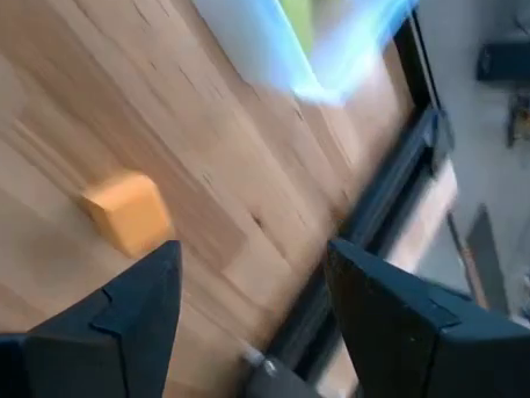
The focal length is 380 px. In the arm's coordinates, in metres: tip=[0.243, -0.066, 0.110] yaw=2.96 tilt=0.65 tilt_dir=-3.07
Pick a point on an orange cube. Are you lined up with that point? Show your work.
Orange cube: pixel (126, 212)
Going straight down, the gripper lands at: (127, 194)
Error right in the picture ≈ -0.001 m
Error up in the picture ≈ -0.009 m
Picture right, in the arm's axes = (cos(yaw), sin(yaw)) = (cos(2.96), sin(2.96)) = (-0.984, 0.181)
Picture up, in the arm's axes = (-sin(yaw), cos(yaw)) = (-0.181, -0.984)
Move = error right * picture right + error up * picture up = -0.001 * (-0.984, 0.181) + (-0.009) * (-0.181, -0.984) = (0.003, 0.009) m
Target = tip + move = (0.243, -0.066) + (0.003, 0.009) = (0.246, -0.057) m
Distance to move = sqrt(0.003^2 + 0.009^2) = 0.009 m
Lined up (within 0.02 m)? 0.009 < 0.02, so yes
